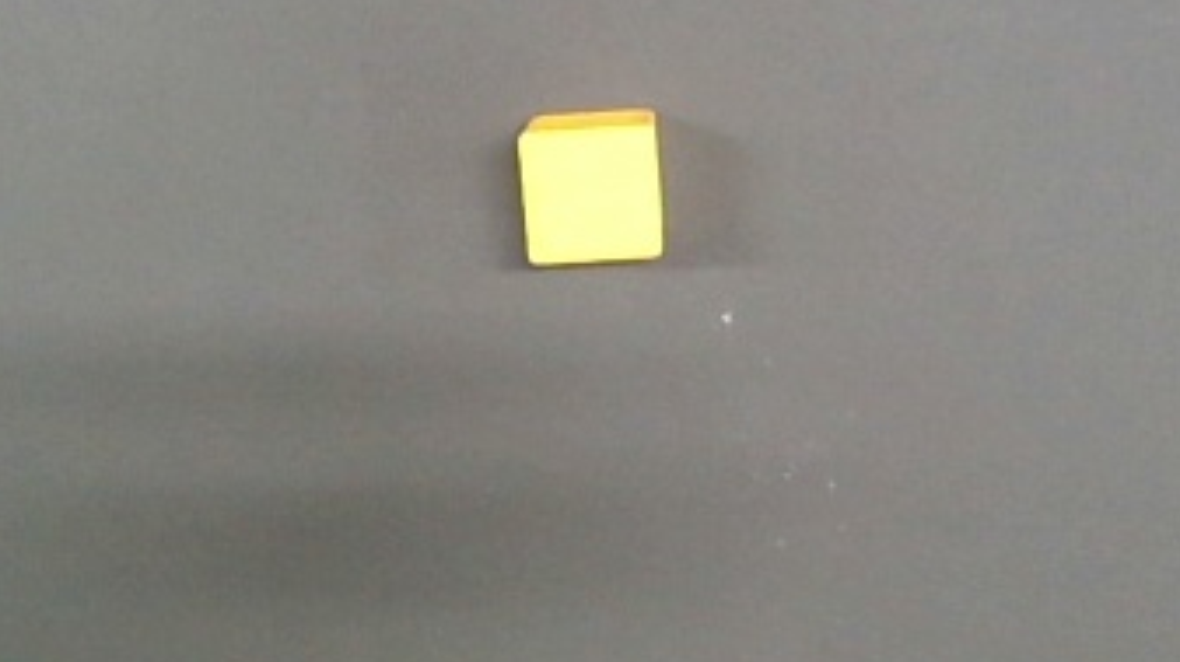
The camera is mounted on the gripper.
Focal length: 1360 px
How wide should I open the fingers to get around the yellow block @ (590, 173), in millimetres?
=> Around 50 millimetres.
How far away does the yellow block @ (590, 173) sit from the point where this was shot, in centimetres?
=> Around 49.7 centimetres.
